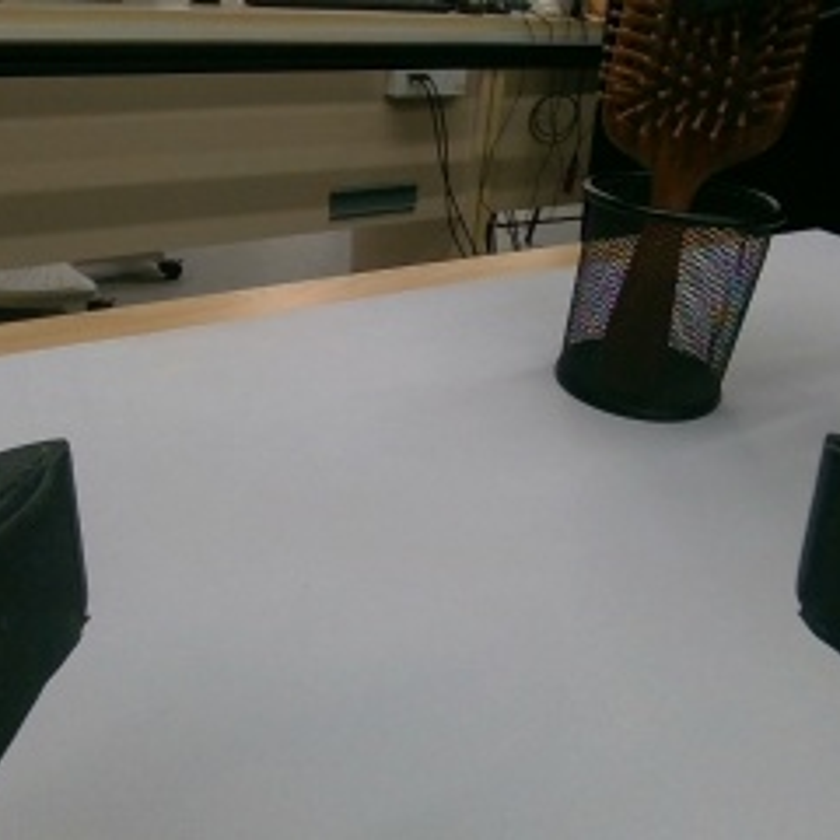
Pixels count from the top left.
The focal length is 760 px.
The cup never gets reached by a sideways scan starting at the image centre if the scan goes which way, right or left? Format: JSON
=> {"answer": "left"}
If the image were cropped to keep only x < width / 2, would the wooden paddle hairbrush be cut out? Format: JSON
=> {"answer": "yes"}
